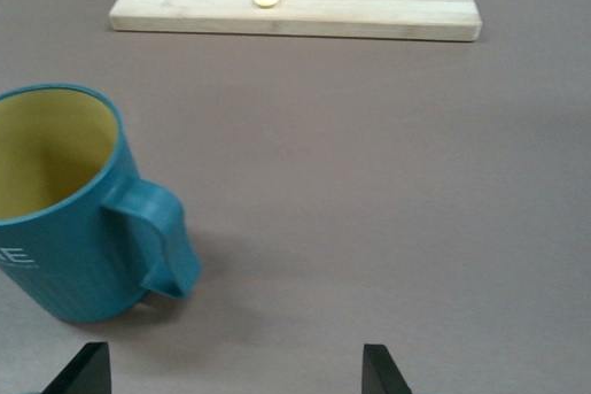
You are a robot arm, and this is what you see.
Operator: In the camera's view, which way, right or left, should the teal handle be pushed to move it toward the gripper?
A) left
B) right
Robot: B)
Operator: Which appears later when sweeping across the photo from left to right, the cup or the teal handle?
A) the teal handle
B) the cup
Robot: A)
Operator: After giving the photo a quarter turn to the left, is the gripper below or above the cup?
A) below
B) above
Robot: B)
